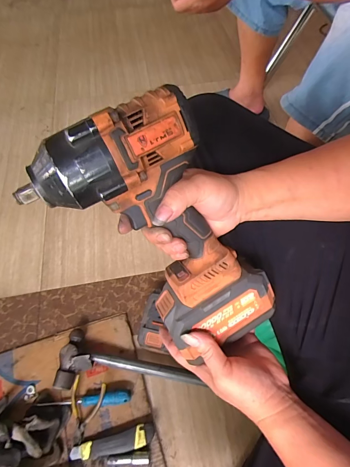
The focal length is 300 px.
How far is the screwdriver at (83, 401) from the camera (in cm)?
60.7
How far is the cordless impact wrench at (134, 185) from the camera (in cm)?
33.2
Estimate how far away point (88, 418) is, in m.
0.575
